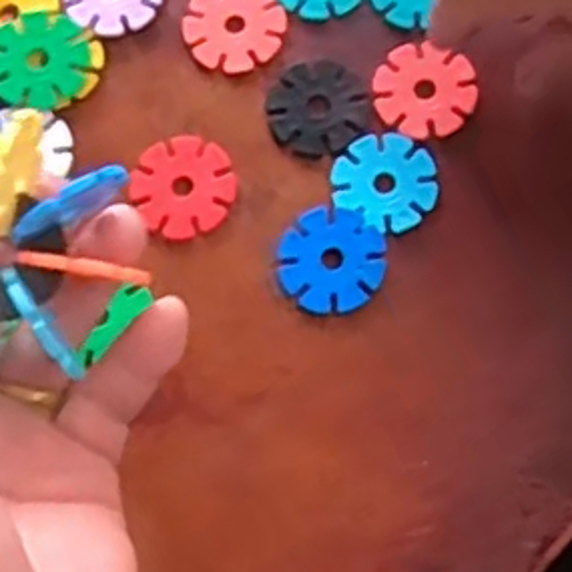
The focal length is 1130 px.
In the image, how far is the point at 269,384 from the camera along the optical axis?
33.4 cm

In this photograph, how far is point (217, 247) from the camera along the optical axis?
0.35 m

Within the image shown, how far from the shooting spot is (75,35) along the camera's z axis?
1.191 ft

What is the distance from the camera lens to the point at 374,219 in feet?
1.12

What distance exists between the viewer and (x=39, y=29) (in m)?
0.36

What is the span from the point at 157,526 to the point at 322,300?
0.08m

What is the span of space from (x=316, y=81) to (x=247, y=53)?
0.079 ft

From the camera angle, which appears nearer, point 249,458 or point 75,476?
point 75,476

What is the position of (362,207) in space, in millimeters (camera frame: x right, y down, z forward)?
(23, -24, 343)

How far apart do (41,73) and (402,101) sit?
0.11 metres

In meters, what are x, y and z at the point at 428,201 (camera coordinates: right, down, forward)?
(0.043, -0.026, 0.342)

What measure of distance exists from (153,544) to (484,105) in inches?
6.44

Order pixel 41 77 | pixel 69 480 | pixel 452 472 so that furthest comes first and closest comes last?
pixel 41 77 → pixel 452 472 → pixel 69 480

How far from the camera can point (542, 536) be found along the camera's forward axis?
318 mm

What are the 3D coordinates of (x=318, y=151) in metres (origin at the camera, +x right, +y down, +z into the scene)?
(0.010, -0.042, 0.351)

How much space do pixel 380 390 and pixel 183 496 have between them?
2.50 inches

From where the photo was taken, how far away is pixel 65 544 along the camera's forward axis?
269 millimetres

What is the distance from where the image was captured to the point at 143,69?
36.3cm

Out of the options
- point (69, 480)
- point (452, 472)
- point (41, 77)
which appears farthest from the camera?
point (41, 77)

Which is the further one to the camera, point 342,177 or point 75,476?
point 342,177

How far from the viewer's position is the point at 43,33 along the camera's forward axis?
1.191 ft

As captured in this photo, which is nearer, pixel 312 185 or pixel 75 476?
pixel 75 476

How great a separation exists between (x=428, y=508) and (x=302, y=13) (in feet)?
0.52
